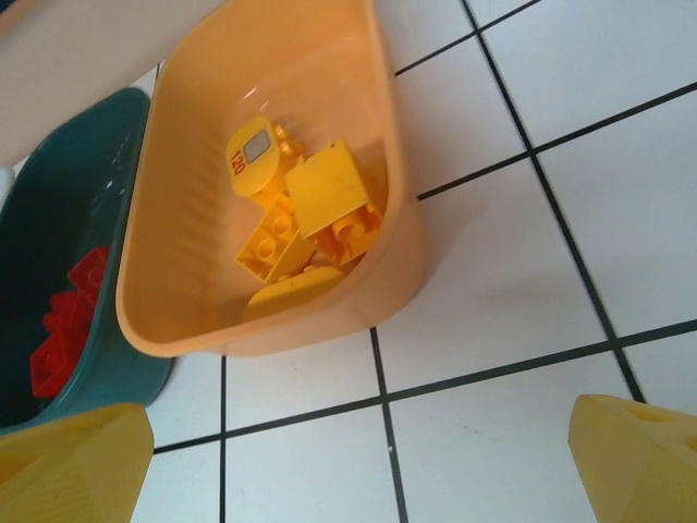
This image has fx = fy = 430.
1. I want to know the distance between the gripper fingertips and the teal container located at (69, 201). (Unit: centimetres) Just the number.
39
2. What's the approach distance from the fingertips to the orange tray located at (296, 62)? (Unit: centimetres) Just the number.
29
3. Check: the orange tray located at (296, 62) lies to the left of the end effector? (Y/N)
Y
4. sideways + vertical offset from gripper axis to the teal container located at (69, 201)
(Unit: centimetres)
left by 25; down by 5
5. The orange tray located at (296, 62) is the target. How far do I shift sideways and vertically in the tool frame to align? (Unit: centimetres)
left by 4; up by 7
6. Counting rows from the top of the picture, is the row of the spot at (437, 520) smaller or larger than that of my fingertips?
larger
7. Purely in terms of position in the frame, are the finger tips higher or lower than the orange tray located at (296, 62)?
lower
